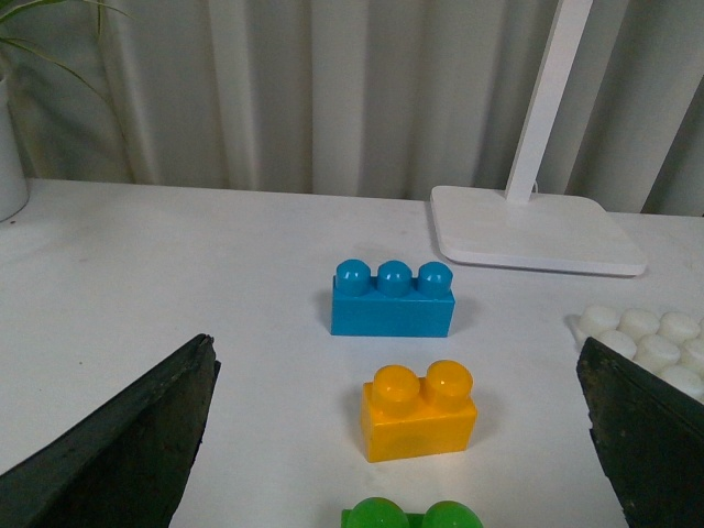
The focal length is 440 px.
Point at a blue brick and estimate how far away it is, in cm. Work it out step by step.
Location: (392, 303)
Edges: (332, 297), (454, 300)
Span in the image = √((454 - 332)² + (300 - 297)²) = 122 px
Physical span ≈ 9.5 cm
Depth = focal length · physical span / span in the image = 440 · 9.5 / 122 = 34.3 cm
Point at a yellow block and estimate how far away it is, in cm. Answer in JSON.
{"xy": [411, 417], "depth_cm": 24.8}
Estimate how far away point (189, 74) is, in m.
0.575
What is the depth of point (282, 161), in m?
0.642
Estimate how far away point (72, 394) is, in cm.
30.0
